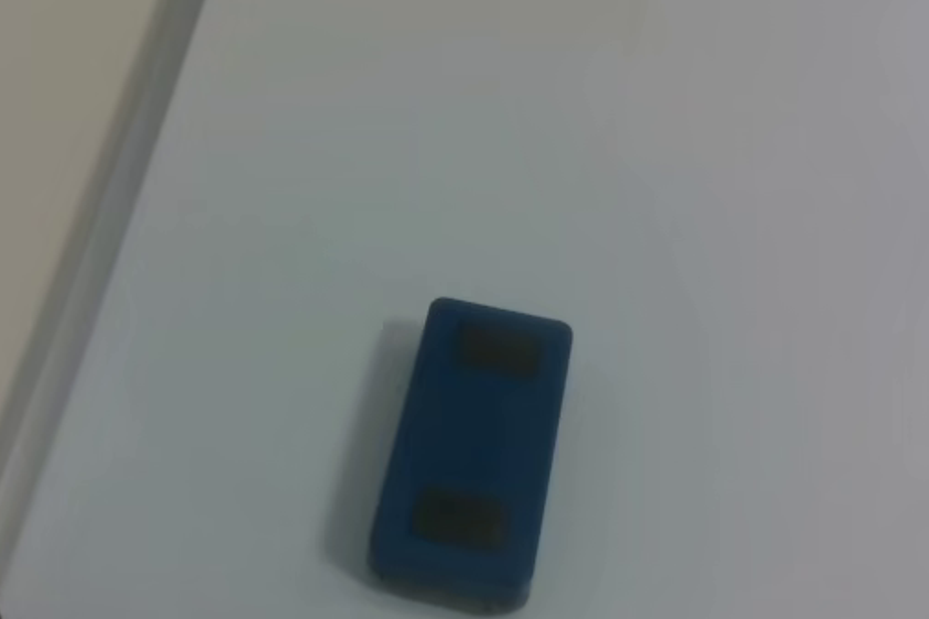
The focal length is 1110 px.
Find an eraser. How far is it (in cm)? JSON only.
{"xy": [469, 458], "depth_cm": 38.7}
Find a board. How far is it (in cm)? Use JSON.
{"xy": [713, 218], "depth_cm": 46.7}
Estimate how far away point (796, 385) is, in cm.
43.1
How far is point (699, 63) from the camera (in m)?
0.507
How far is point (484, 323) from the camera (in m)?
0.413
